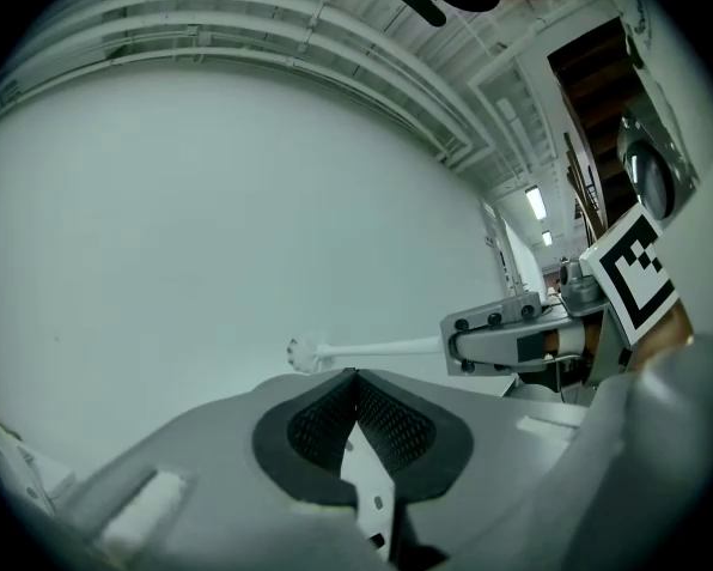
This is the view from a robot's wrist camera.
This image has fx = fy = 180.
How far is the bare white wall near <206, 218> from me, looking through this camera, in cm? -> 40.1
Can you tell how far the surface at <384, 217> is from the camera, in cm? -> 76.9
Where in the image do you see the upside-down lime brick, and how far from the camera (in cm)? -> can't see any upside-down lime brick
